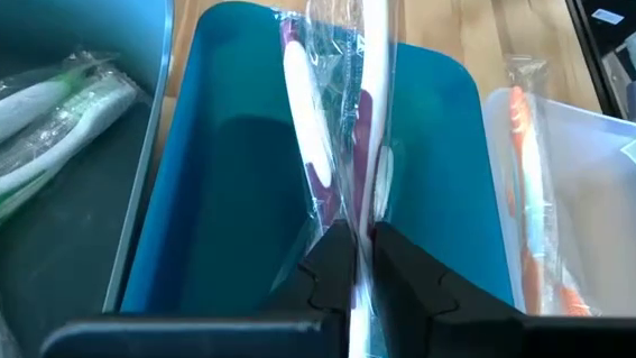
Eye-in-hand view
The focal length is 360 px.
Given 30 centimeters, is the surface at <21, 196> nearer the camera than that? True or false? True.
Given 40 centimeters, is the surface at <632, 30> nearer the camera than that? True or false? False.
Given 26 centimeters, is the surface at <33, 127> nearer the camera than that? True or false? True.
Given 2 centimeters, is the surface at <238, 347> nearer the camera than that? True or false? False.
Given 50 centimeters, is the surface at <574, 55> nearer the camera than that? True or false? True.
Given 8 centimeters, is the surface at <100, 157> nearer the camera than that? True or false? False.
